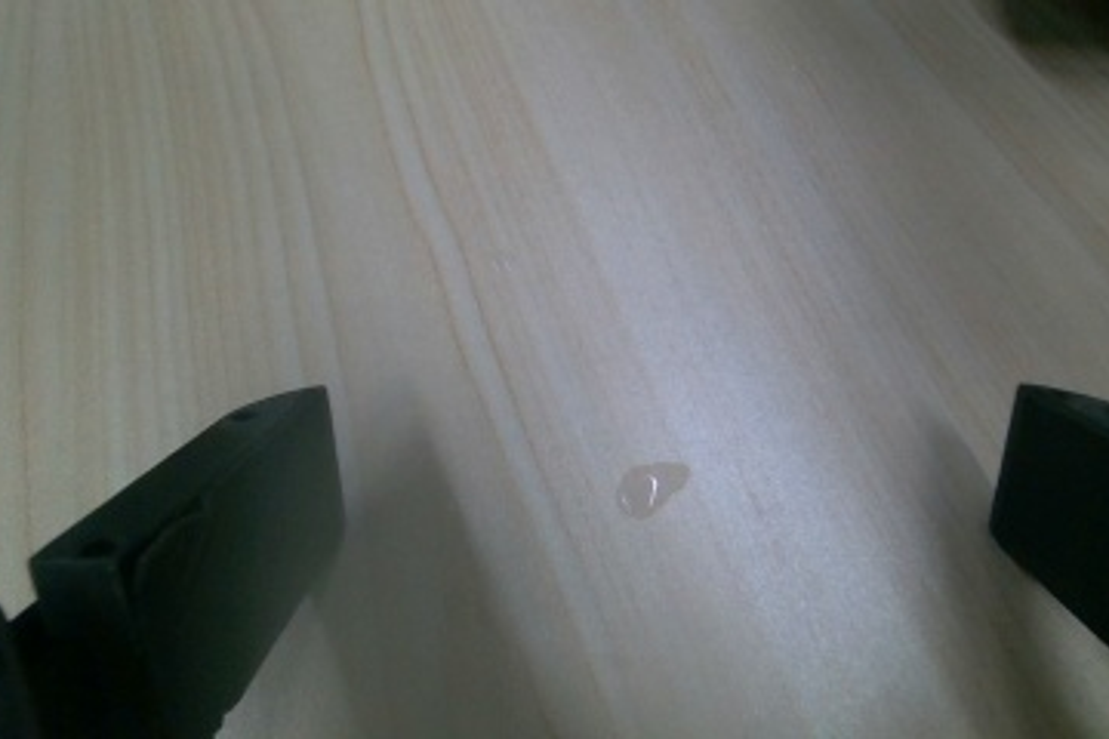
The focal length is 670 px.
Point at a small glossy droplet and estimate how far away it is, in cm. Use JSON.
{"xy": [654, 481], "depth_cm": 10.0}
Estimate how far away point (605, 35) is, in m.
0.15
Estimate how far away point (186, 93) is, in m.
0.14
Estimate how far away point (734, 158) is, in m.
0.13
